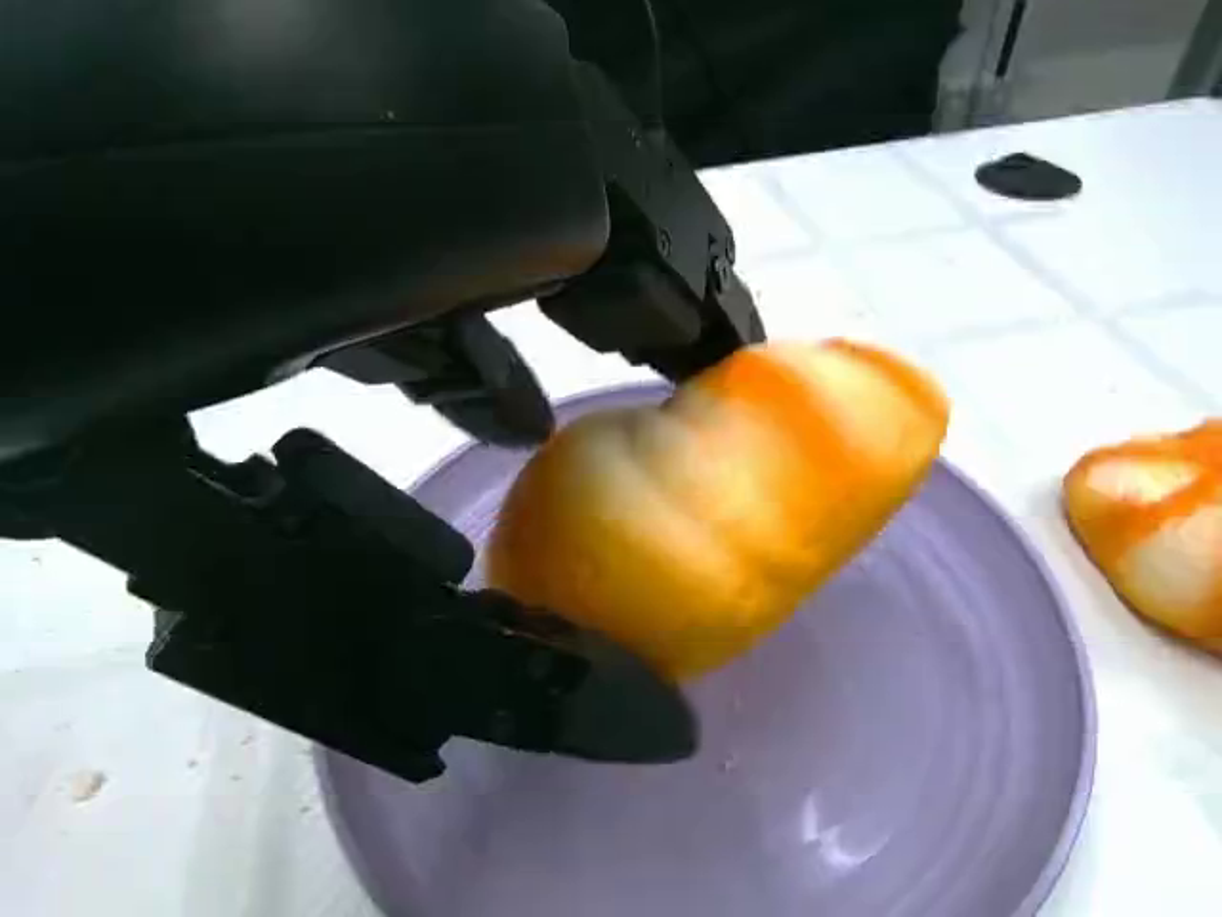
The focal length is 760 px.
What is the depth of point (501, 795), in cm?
18.6
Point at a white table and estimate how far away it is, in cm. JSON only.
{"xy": [898, 268], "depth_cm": 37.5}
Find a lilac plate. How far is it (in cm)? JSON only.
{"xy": [955, 767], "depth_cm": 18.1}
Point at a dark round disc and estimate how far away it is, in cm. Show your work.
Location: (1030, 176)
Edges: (974, 177), (1077, 177)
Size in pixels = 1077 - 974 = 103 px
Actual size ≈ 5.8 cm
Depth = focal length · actual size / size in pixels = 760 · 5.8 / 103 = 42.8 cm
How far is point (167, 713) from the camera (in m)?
0.215
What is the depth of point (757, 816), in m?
0.180
